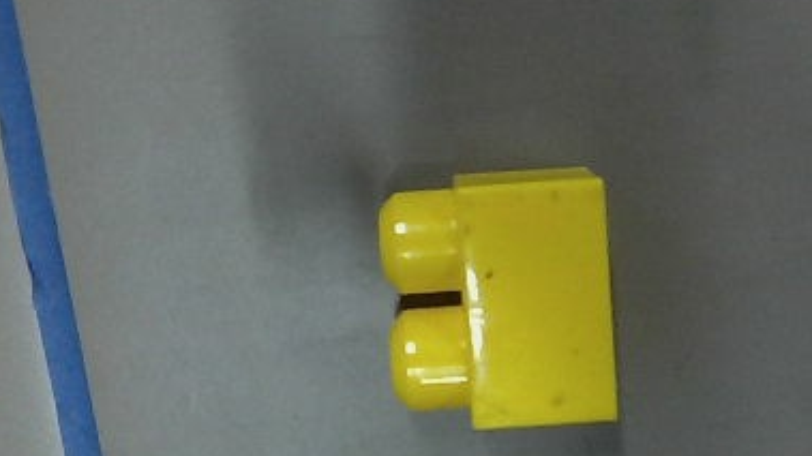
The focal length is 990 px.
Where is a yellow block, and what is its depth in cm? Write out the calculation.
Pixel: (521, 352)
Edge pixels: (489, 175), (505, 427)
Size in the image = √((505 - 489)² + (427 - 175)²) = 253 px
Physical size ≈ 6.4 cm
Distance = focal length · physical size / size in the image = 990 · 6.4 / 253 = 25.0 cm
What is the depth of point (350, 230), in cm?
27.3
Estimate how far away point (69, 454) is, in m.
0.28
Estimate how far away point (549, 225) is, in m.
0.24
